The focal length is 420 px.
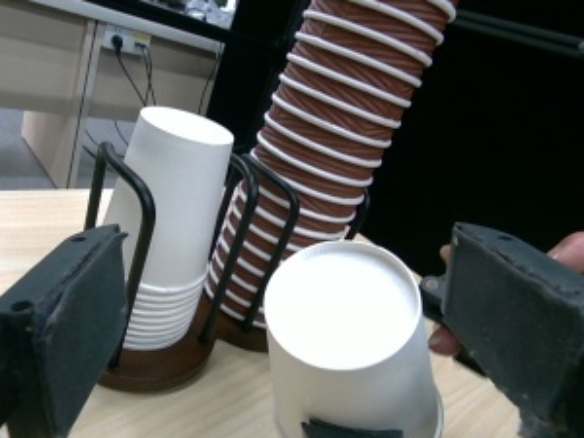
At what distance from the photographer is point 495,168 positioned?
1099 millimetres

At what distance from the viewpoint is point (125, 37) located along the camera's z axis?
144.3 cm

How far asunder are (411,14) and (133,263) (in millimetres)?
201

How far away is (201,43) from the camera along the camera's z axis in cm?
167.0

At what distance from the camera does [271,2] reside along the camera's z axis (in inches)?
51.49

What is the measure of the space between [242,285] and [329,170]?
10.4cm

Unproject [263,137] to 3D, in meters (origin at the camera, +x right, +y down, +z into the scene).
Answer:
(-0.020, -0.056, 0.289)

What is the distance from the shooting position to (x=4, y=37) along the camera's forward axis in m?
1.224

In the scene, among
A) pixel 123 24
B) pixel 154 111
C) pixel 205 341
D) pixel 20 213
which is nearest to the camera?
pixel 154 111

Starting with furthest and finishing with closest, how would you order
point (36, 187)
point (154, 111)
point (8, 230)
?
point (36, 187), point (8, 230), point (154, 111)

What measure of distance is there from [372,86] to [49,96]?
59.31 inches

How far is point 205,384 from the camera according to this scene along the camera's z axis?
269mm

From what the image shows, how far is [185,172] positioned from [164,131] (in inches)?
0.92

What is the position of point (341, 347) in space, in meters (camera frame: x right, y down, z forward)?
(0.016, 0.042, 0.140)

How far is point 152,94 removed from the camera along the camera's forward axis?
5.457 ft

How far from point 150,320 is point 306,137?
147 mm

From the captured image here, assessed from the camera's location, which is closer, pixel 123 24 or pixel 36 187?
pixel 123 24

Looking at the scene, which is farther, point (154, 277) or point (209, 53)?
point (209, 53)

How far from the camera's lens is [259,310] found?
30.9cm

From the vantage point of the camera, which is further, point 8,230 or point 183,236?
point 8,230

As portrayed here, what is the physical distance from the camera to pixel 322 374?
13.7 centimetres

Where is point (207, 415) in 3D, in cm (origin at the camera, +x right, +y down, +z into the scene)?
(-5.1, 11.8, 25.0)

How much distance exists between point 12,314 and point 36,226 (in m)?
0.335
